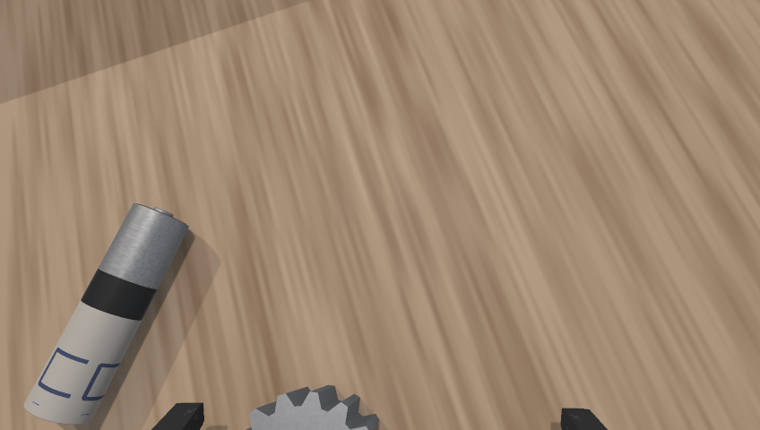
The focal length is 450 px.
<question>sideways offset the battery near [107, 317] vs gripper
Use cm. Leave out the unit. Positive means right.</question>
<answer>-8.1</answer>
<question>Must the end effector translate rightward to align with pixel [157, 3]? (yes/no)</question>
<answer>no</answer>
<question>How far should the end effector advance along its axis to be level with the battery near [107, 317], in cm? Leave out the unit.</question>
<answer>1.7</answer>
<question>By how much, and which way, is pixel [7, 148] off to the side of the gripper, in cm? Leave out the unit. Use signs: + is right.</question>
<answer>-14.5</answer>
